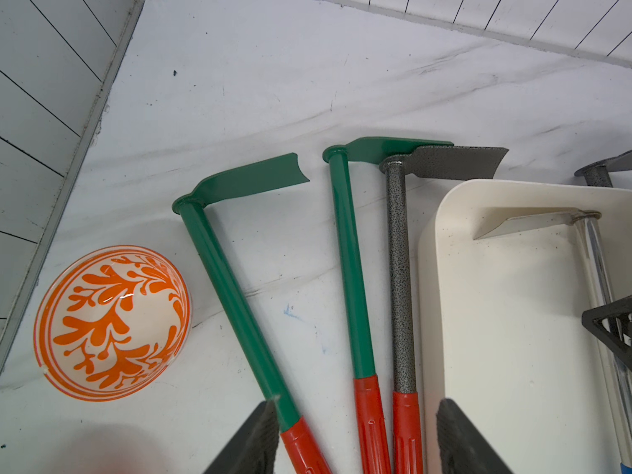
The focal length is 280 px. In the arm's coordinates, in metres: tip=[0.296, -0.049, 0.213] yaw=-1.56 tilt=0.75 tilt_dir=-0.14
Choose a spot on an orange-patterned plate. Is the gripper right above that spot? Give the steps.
Orange-patterned plate: at (113, 316)
Going straight down, the gripper lands at: (317, 361)
Offset right in the image ≈ -0.188 m
Offset up in the image ≈ 0.040 m
Image right, in the arm's axes = (cos(yaw), sin(yaw)) = (cos(-1.56), sin(-1.56)) = (0.011, -1.000)
Image up, in the arm's axes = (-sin(yaw), cos(yaw)) = (1.000, 0.011)
Move = offset right × image right + offset up × image up = -0.188 × (0.011, -1.000) + 0.040 × (1.000, 0.011) = (0.038, 0.188) m
Target = tip + move = (0.296, -0.049) + (0.038, 0.188) = (0.334, 0.139) m
Distance to move = √(0.038² + 0.188²) = 0.192 m
Lined up (within 0.02 m)? 0.192 ≥ 0.02, so no
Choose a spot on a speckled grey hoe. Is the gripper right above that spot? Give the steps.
Speckled grey hoe: at (447, 162)
Going straight down, the gripper lands at: (317, 361)
Offset right in the image ≈ 0.138 m
Offset up in the image ≈ 0.196 m
Image right, in the arm's axes = (cos(yaw), sin(yaw)) = (cos(-1.56), sin(-1.56)) = (0.011, -1.000)
Image up, in the arm's axes = (-sin(yaw), cos(yaw)) = (1.000, 0.011)
Move = offset right × image right + offset up × image up = 0.138 × (0.011, -1.000) + 0.196 × (1.000, 0.011) = (0.198, -0.136) m
Target = tip + move = (0.296, -0.049) + (0.198, -0.136) = (0.494, -0.185) m
Distance to move = √(0.198² + (-0.136)²) = 0.240 m
Lined up (within 0.02 m)? 0.240 ≥ 0.02, so no
